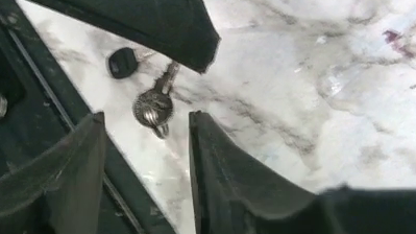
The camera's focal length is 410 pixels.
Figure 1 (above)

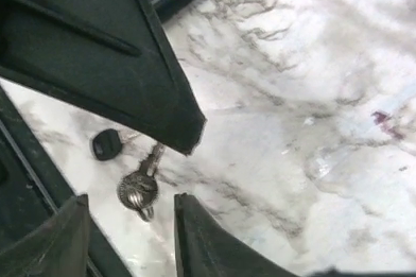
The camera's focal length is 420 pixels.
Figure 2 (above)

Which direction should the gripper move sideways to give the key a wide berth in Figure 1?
Right
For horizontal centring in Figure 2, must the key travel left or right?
Right
